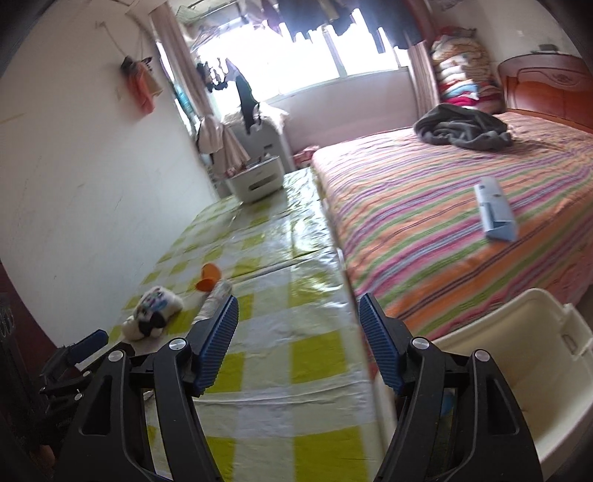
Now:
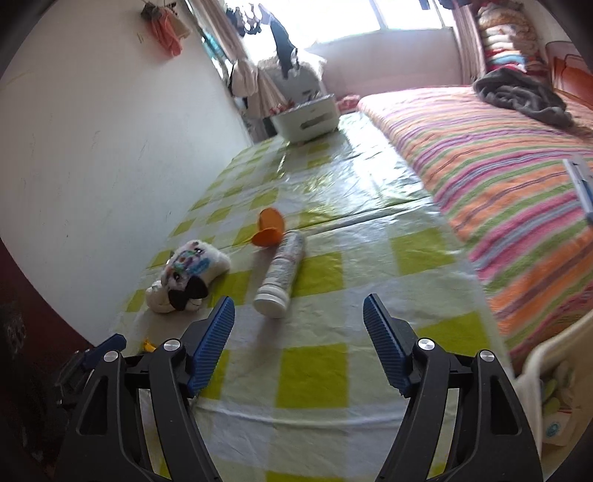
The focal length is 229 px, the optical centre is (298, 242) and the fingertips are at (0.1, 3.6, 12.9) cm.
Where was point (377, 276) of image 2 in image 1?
[273, 309]
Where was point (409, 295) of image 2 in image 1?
[290, 321]
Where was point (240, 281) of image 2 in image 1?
[189, 316]
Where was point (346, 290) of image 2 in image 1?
[251, 319]
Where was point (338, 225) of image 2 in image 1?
[257, 274]
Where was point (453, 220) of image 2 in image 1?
[353, 262]
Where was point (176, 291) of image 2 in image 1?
[144, 322]
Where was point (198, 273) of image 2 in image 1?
[159, 310]
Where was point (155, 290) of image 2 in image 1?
[129, 322]
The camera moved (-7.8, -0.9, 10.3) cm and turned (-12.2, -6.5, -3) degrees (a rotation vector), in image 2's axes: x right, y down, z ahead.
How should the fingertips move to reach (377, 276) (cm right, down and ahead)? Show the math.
Match in image 1: (273, 309)
Lens distortion: too large to triangulate
Estimated depth ≈ 21.0 cm
Right of the camera ≈ 7.7 cm
Down from the camera ≈ 3.3 cm
Offset = (right, down, depth) - fingertips = (7.7, 3.3, 21.0) - (0.1, 3.6, 12.9) = (7.6, -0.3, 8.1) cm
If I closed now, would that point be between the fingertips? no
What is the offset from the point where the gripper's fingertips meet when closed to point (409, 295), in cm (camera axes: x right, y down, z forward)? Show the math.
Match in image 1: (290, 321)
Lens distortion: too large to triangulate
Estimated depth ≈ 17.9 cm
Right of the camera ≈ 9.7 cm
Down from the camera ≈ 4.6 cm
Offset = (right, down, depth) - fingertips = (9.7, 4.6, 17.9) - (0.1, 3.6, 12.9) = (9.6, 1.0, 5.0) cm
If I closed now, would that point be between the fingertips? no
